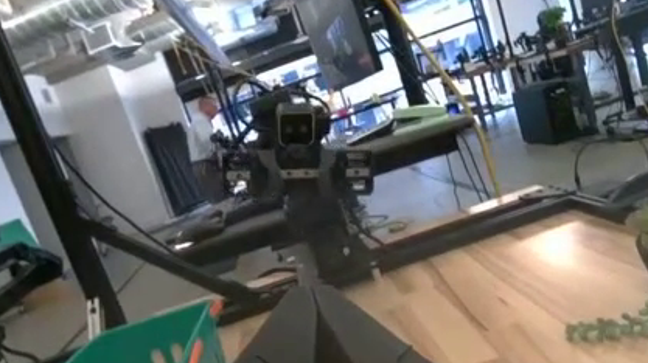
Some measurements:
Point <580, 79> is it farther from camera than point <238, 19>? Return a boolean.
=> False
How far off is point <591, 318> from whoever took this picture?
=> Approx. 49 centimeters
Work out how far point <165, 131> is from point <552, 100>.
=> Approx. 359 centimeters
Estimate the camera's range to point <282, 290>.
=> Approx. 77 centimeters
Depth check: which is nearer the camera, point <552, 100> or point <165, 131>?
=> Point <552, 100>
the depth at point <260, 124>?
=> Approx. 66 centimeters
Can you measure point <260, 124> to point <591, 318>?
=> Approx. 43 centimeters
